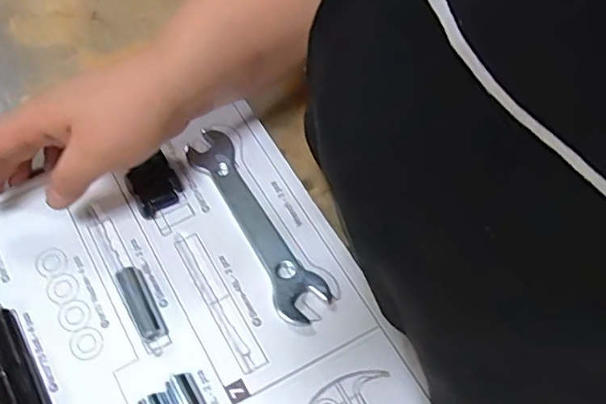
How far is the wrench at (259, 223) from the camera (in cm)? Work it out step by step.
Edge pixels: (191, 146), (310, 324)
Actual span parallel to the image plane ≈ 14.4 cm
Span in the image = √((310 − 191)² + (324 − 146)²) = 214 px
Focal length ≈ 550 px
Distance = focal length × actual span / span in the image = 550 × 14.4 / 214 = 37.0 cm
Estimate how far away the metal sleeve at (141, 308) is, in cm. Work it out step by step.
Edge pixels: (123, 267), (156, 339)
Actual span parallel to the image plane ≈ 5.0 cm
Span in the image = √((156 − 123)² + (339 − 267)²) = 79 px
Distance = focal length × actual span / span in the image = 550 × 5.0 / 79 = 34.8 cm
